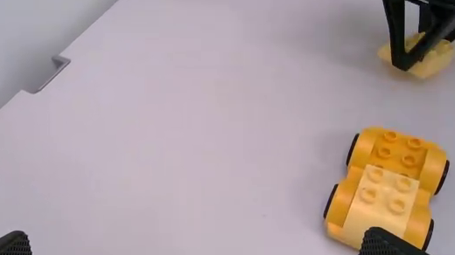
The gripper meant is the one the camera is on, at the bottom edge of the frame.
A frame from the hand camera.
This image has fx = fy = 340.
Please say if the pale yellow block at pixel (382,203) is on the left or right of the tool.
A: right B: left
A
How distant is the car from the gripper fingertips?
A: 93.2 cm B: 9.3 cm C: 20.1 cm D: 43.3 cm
C
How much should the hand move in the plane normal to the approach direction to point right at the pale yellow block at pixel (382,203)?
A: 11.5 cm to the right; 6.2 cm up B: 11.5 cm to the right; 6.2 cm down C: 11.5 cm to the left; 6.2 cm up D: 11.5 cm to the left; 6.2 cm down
B
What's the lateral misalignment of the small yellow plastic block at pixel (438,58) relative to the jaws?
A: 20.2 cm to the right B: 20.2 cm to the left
A
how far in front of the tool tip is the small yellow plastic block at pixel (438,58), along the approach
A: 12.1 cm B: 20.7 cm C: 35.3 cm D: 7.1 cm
B
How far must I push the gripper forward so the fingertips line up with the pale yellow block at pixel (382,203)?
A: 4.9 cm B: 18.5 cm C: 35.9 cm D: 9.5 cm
D
